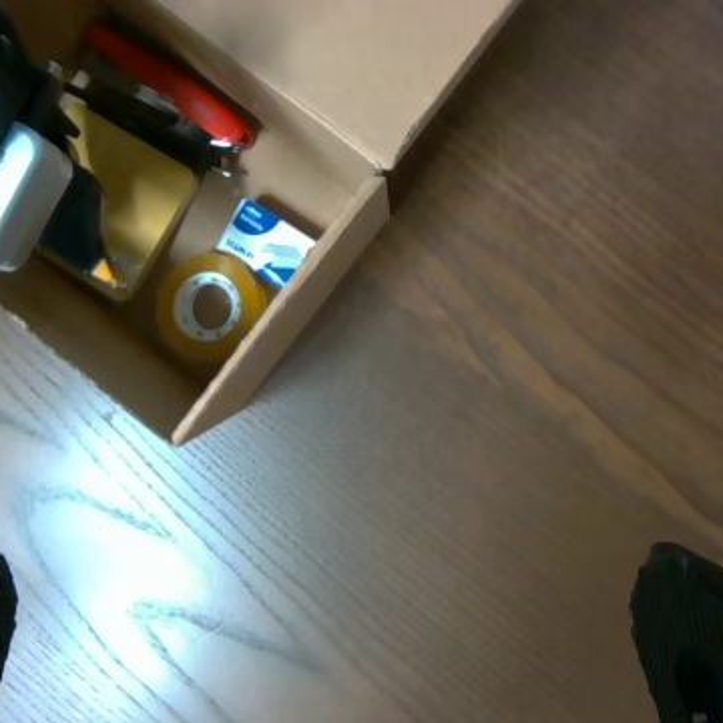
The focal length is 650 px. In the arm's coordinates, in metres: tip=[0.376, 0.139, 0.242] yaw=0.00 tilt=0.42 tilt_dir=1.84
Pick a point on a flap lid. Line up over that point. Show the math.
Flap lid: pixel (366, 59)
Where the gripper would land: (372, 414)
Gap right in the picture ≈ 0.000 m
Gap up in the picture ≈ 0.140 m
Picture right, in the arm's axes = (cos(yaw), sin(yaw)) = (cos(0.00), sin(0.00)) = (1.000, 0.000)
Picture up, in the arm's axes = (-sin(yaw), cos(yaw)) = (0.000, 1.000)
Move = gap right × picture right + gap up × picture up = 0.000 × (1.000, 0.000) + 0.140 × (0.000, 1.000) = (0.000, 0.140) m
Goal = tip + move = (0.376, 0.139) + (0.000, 0.140) = (0.376, 0.279) m
Distance to move = √(0.000² + 0.140²) = 0.140 m
Lined up to begin with (within 0.02 m)? 0.140 ≥ 0.02, so no
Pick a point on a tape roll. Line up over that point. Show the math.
Tape roll: pixel (209, 274)
Where the gripper would land: (372, 414)
Gap right in the picture ≈ -0.083 m
Gap up in the picture ≈ 0.072 m
Picture right, in the arm's axes = (cos(yaw), sin(yaw)) = (cos(0.00), sin(0.00)) = (1.000, 0.000)
Picture up, in the arm's axes = (-sin(yaw), cos(yaw)) = (0.000, 1.000)
Move = gap right × picture right + gap up × picture up = -0.083 × (1.000, 0.000) + 0.072 × (0.000, 1.000) = (-0.083, 0.072) m
Goal = tip + move = (0.376, 0.139) + (-0.083, 0.072) = (0.293, 0.211) m
Distance to move = √((-0.083)² + 0.072²) = 0.110 m
Lined up to begin with (within 0.02 m)? 0.110 ≥ 0.02, so no
